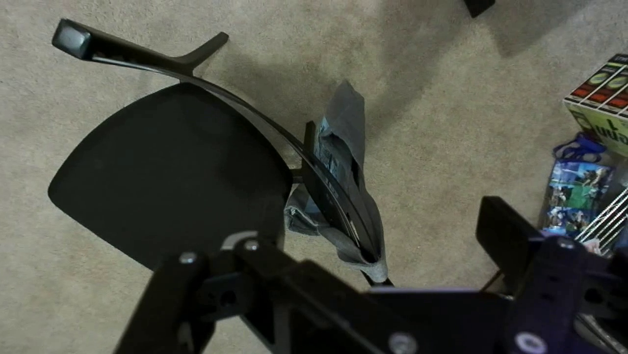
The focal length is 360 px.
Can you estimate how wide the chair seat actually is? A rough figure will do. -> About 39 cm.
So how far away from us is the grey cloth at [339, 140] in this picture? A rough figure will do. -> About 67 cm.
The colourful box and the chair seat: which one is nearer to the camera? -> The chair seat.
